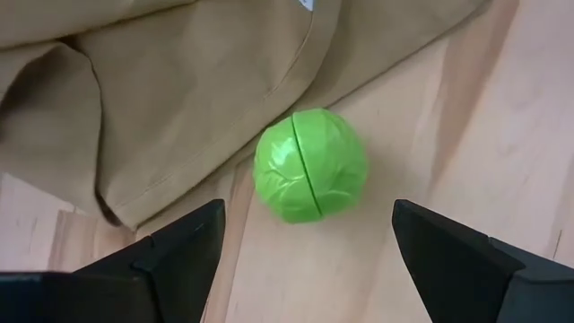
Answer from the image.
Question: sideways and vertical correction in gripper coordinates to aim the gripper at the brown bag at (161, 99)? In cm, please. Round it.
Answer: It's 8 cm to the left and 4 cm up.

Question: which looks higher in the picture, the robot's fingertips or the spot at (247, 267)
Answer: The robot's fingertips are higher in the picture.

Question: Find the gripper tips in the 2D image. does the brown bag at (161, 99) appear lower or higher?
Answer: The brown bag at (161, 99) is higher in the 2D image.

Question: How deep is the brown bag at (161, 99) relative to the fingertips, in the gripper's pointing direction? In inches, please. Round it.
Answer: The brown bag at (161, 99): 2 in.

